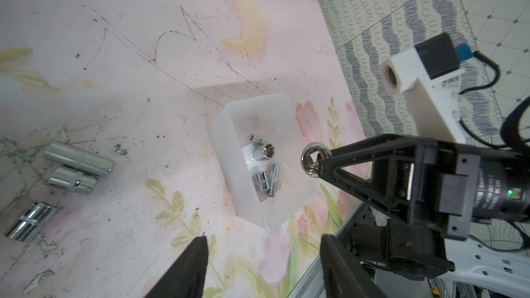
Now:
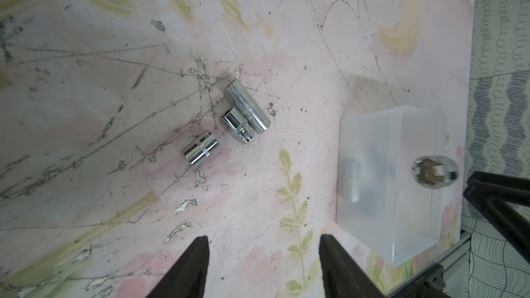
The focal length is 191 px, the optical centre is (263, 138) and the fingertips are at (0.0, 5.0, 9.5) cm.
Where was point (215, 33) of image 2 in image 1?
[18, 108]
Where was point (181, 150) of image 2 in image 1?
[5, 232]
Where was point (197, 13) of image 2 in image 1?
out of view
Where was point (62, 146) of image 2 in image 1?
out of view
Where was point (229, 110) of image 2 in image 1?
[56, 171]
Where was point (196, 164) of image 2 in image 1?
[29, 237]
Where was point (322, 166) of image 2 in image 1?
[203, 174]
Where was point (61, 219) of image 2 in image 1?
out of view
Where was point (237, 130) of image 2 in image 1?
[72, 185]
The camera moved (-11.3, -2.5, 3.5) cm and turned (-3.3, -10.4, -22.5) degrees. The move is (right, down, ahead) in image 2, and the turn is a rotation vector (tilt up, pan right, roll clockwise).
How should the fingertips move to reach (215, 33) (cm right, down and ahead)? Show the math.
Same point in image 1: (18, 108)
Lens distortion: small
Corrected for the turn = (18, 108) rotated by (3.3, 10.4, 22.5) degrees = (114, 31)
Disparity in x = 114 - 215 = -101 px
Pixels from centre = 114 - 263 = -149 px
Depth = (focal length * move right - pixels from centre * move ahead) / disparity = (191 * (-11.3) - (-149) * 3.5) / (-101) = (-2158.3 - (-521.5)) / (-101) = -1636.8 / (-101) = 16.2 cm
Right of the camera: about -4.1 cm
Down from the camera: about -8.4 cm
From the fingertips = (right, down, depth) - fingertips = (-4.1, -8.4, 16.2) - (0.0, 5.0, 9.5) = (-4.1, -13.4, 6.7) cm
Between the fingers? no
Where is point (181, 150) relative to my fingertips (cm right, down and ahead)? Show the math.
Same point in image 1: (5, 232)
Lens distortion: small
Corrected for the turn = (5, 232) rotated by (3.3, 10.4, 22.5) degrees = (76, 125)
Disparity in x = 76 - 181 = -105 px
Pixels from centre = 76 - 263 = -187 px
Depth = (focal length * move right - pixels from centre * move ahead) / disparity = (191 * (-11.3) - (-187) * 3.5) / (-105) = (-2158.3 - (-654.5)) / (-105) = -1503.8 / (-105) = 14.3 cm
Right of the camera = (x - centre x) * depth / focal length = (181 - 263) * 14.3 / 191 = -6.1 cm
Down from the camera = (y - centre y) * depth / focal length = (150 - 138) * 14.3 / 191 = 0.9 cm
From the fingertips = (right, down, depth) - fingertips = (-6.1, 0.9, 14.3) - (0.0, 5.0, 9.5) = (-6.1, -4.1, 4.8) cm
Between the fingers? no
